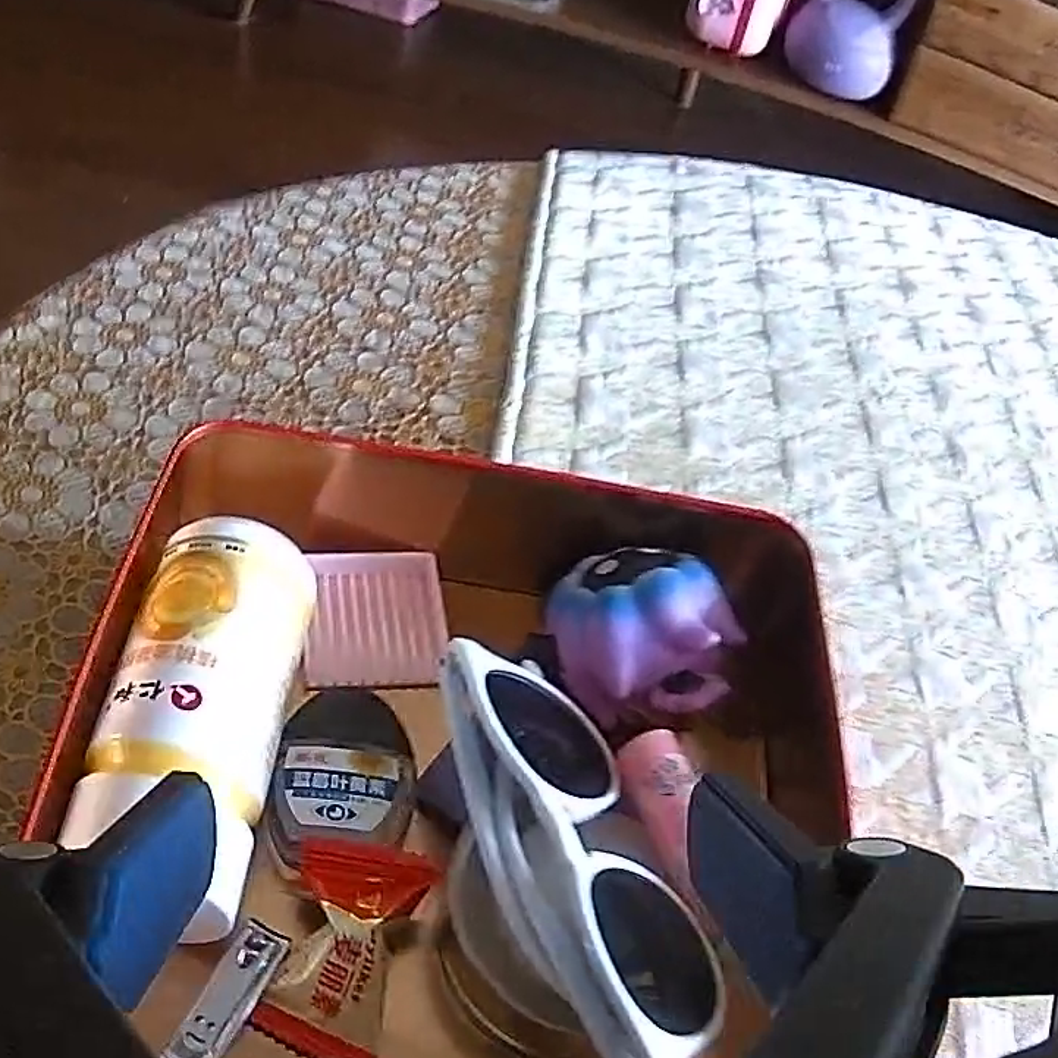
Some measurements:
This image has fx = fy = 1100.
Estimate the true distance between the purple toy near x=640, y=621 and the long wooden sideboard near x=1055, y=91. 163.4 cm.
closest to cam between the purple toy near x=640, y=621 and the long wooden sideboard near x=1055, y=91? The purple toy.
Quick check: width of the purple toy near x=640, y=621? 4.9 cm.
